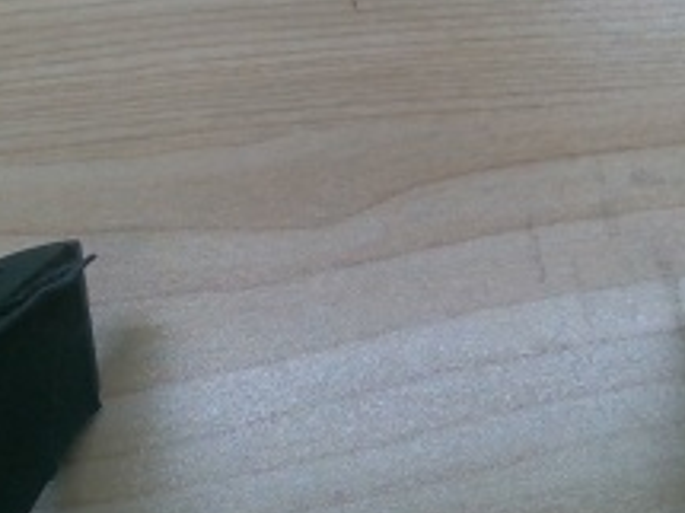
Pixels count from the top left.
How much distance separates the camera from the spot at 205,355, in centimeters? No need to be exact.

11

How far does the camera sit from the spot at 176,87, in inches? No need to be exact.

5

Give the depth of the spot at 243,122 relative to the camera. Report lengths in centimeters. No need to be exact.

13

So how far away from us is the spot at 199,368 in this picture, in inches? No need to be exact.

4

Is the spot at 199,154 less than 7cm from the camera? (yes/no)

No

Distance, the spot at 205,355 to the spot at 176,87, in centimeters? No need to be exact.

5

